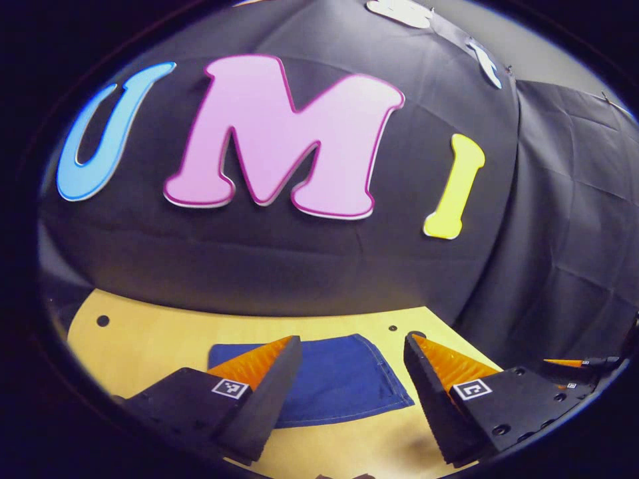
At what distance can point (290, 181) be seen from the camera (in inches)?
11.45

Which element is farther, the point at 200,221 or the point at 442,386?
the point at 200,221

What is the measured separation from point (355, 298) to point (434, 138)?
42.7 cm

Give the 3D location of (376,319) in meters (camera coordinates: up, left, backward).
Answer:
(-0.242, -0.145, -0.515)

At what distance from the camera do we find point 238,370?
84 mm

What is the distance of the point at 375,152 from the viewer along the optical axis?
307 mm

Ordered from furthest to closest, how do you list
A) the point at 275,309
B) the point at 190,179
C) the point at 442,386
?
the point at 275,309, the point at 190,179, the point at 442,386

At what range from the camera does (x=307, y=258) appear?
1.211ft

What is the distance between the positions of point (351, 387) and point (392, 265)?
0.971ft

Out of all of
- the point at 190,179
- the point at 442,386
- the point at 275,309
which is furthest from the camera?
the point at 275,309

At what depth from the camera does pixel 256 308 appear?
16.56 inches

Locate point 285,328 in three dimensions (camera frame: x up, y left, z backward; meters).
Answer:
(-0.230, 0.085, -0.451)

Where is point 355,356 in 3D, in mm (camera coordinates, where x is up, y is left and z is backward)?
(-279, -66, -379)

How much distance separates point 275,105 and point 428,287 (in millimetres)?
569

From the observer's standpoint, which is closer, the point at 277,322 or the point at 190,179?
the point at 190,179

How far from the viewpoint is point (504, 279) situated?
49.8 centimetres

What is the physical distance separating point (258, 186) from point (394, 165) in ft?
0.734

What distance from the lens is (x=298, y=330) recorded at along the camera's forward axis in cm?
45.0

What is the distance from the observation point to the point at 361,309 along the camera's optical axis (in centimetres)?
48.7

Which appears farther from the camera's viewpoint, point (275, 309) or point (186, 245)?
point (275, 309)

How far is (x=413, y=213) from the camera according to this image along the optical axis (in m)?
0.377

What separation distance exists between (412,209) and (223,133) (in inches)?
13.84

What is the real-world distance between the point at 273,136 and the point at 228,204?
12.7 cm
